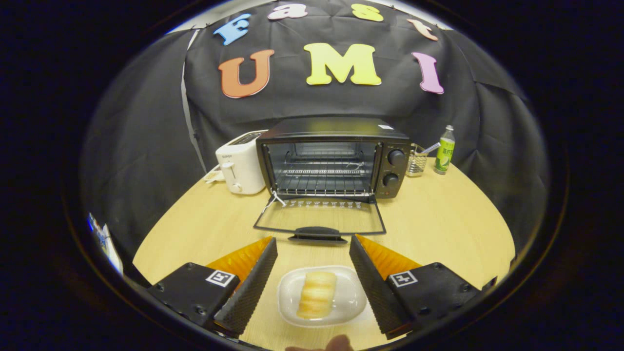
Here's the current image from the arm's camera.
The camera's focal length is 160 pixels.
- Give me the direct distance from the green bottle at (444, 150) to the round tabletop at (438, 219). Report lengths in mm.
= 303
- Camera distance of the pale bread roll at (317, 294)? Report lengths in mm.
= 162
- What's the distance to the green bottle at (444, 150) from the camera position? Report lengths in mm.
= 410
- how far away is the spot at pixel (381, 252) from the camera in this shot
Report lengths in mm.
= 104
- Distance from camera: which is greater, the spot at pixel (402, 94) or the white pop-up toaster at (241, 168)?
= spot at pixel (402, 94)
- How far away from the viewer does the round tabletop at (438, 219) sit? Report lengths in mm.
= 290
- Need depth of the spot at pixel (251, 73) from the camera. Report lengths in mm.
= 532
